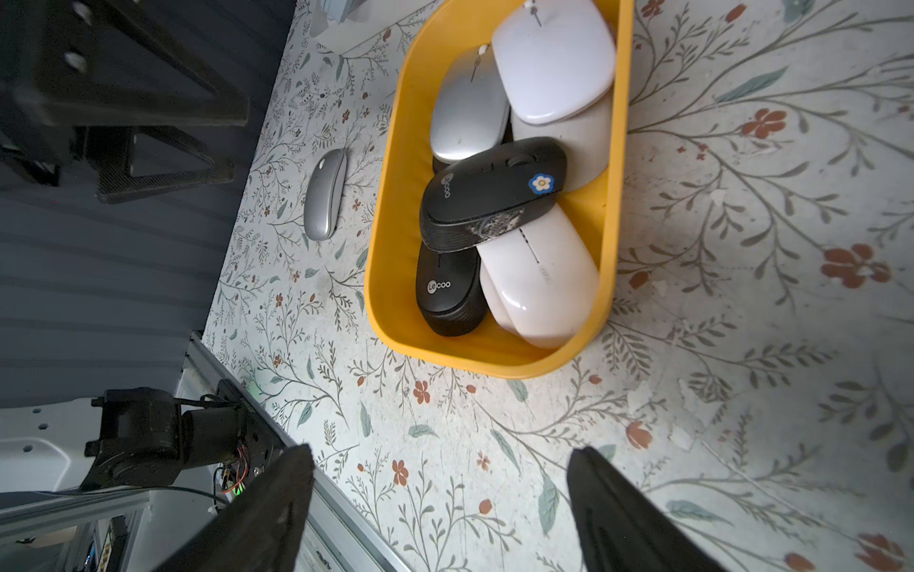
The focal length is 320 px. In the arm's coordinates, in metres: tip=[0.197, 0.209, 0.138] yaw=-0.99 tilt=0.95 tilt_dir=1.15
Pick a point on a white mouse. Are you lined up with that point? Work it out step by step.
White mouse: at (541, 269)
Spot straight below the gripper: (575, 423)
Error right in the image: about 0.003 m
Error up in the image: about 0.079 m
Image right, in the arm's axes = (cos(yaw), sin(yaw)) = (cos(-0.99), sin(-0.99)) = (0.549, -0.836)
Image up, in the arm's axes = (-sin(yaw), cos(yaw)) = (0.836, 0.549)
Move = error right * image right + error up * image up = 0.003 * (0.549, -0.836) + 0.079 * (0.836, 0.549) = (0.068, 0.041) m
Target = tip + move = (0.197, 0.209) + (0.068, 0.041) = (0.265, 0.250) m
Length of the move = sqrt(0.068^2 + 0.041^2) = 0.079 m
Lined up (within 0.02 m)? 0.079 >= 0.02, so no
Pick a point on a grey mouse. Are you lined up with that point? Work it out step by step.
Grey mouse: at (325, 185)
Spot straight below the gripper: (575, 423)
Error right in the image: about -0.256 m
Error up in the image: about 0.231 m
Image right, in the arm's axes = (cos(yaw), sin(yaw)) = (cos(-0.99), sin(-0.99)) = (0.549, -0.836)
Image up, in the arm's axes = (-sin(yaw), cos(yaw)) = (0.836, 0.549)
Move = error right * image right + error up * image up = -0.256 * (0.549, -0.836) + 0.231 * (0.836, 0.549) = (0.053, 0.341) m
Target = tip + move = (0.197, 0.209) + (0.053, 0.341) = (0.250, 0.550) m
Length of the move = sqrt(0.053^2 + 0.341^2) = 0.345 m
Lined up (within 0.02 m)? 0.345 >= 0.02, so no
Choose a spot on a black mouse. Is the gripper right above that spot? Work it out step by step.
Black mouse: at (493, 191)
Spot straight below the gripper: (575, 423)
Error right in the image: about -0.012 m
Error up in the image: about 0.118 m
Image right, in the arm's axes = (cos(yaw), sin(yaw)) = (cos(-0.99), sin(-0.99)) = (0.549, -0.836)
Image up, in the arm's axes = (-sin(yaw), cos(yaw)) = (0.836, 0.549)
Move = error right * image right + error up * image up = -0.012 * (0.549, -0.836) + 0.118 * (0.836, 0.549) = (0.092, 0.075) m
Target = tip + move = (0.197, 0.209) + (0.092, 0.075) = (0.289, 0.284) m
Length of the move = sqrt(0.092^2 + 0.075^2) = 0.119 m
Lined up (within 0.02 m)? 0.119 >= 0.02, so no
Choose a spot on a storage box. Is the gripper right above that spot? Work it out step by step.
Storage box: at (595, 215)
Spot straight below the gripper: (575, 423)
Error right in the image: about 0.026 m
Error up in the image: about 0.120 m
Image right, in the arm's axes = (cos(yaw), sin(yaw)) = (cos(-0.99), sin(-0.99)) = (0.549, -0.836)
Image up, in the arm's axes = (-sin(yaw), cos(yaw)) = (0.836, 0.549)
Move = error right * image right + error up * image up = 0.026 * (0.549, -0.836) + 0.120 * (0.836, 0.549) = (0.115, 0.044) m
Target = tip + move = (0.197, 0.209) + (0.115, 0.044) = (0.312, 0.253) m
Length of the move = sqrt(0.115^2 + 0.044^2) = 0.123 m
Lined up (within 0.02 m)? 0.123 >= 0.02, so no
